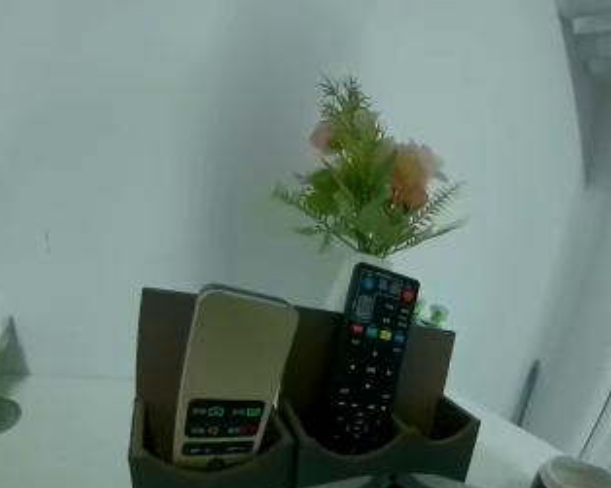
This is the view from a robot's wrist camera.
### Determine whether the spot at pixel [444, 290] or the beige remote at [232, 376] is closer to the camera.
The beige remote at [232, 376].

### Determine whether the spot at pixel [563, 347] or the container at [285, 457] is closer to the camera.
The container at [285, 457].

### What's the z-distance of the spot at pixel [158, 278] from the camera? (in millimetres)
About 355 mm.

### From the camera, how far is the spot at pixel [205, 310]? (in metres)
About 0.112 m.

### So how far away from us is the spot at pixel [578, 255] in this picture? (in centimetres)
About 81.8 cm.

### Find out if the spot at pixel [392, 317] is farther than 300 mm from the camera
No.

